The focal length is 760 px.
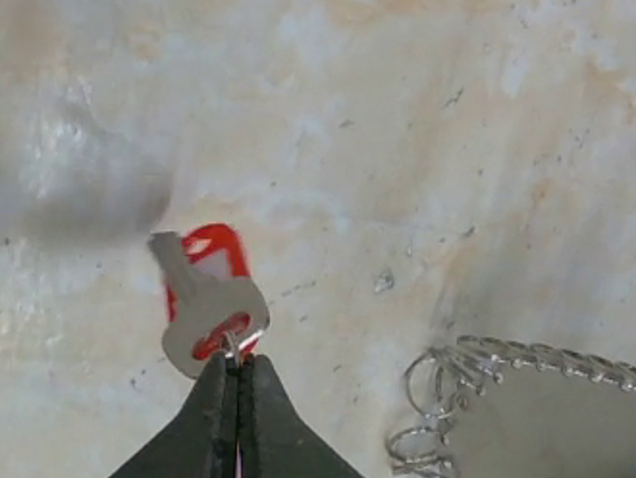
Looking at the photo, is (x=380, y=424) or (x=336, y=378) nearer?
(x=336, y=378)

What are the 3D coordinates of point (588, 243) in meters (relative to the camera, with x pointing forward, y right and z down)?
(0.346, 0.118, 0.003)

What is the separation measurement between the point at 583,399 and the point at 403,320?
66mm

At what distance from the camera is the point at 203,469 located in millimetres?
88

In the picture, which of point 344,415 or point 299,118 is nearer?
point 299,118

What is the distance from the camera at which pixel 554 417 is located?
0.828 ft

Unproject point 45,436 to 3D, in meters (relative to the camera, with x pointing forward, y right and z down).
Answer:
(0.194, -0.073, 0.053)

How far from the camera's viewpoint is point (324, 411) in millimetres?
265

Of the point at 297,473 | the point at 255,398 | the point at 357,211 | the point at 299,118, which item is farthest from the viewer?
the point at 357,211

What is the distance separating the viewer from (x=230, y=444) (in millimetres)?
100

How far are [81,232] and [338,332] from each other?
0.104 m

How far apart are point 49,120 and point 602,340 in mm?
306

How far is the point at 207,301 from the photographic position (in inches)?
6.49

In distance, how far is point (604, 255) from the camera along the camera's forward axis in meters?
0.358

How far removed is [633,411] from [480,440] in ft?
0.208

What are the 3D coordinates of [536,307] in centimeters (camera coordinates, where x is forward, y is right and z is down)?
(33.4, 9.3, 3.0)

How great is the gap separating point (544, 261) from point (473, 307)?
0.146 ft

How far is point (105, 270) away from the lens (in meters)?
0.191

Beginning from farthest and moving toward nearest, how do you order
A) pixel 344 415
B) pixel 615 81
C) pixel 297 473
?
pixel 615 81
pixel 344 415
pixel 297 473

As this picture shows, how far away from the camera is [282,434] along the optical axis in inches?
4.03

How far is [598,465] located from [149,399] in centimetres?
14.0

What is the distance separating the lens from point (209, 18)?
0.189 m

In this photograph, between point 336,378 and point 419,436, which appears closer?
point 336,378
